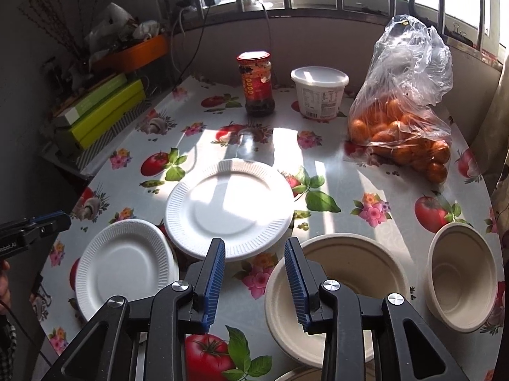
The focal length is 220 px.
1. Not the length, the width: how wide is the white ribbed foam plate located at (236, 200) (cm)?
17.3 centimetres.
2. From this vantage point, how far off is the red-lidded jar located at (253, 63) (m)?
0.366 metres.
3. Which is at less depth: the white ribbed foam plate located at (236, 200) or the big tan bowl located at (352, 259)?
The big tan bowl.
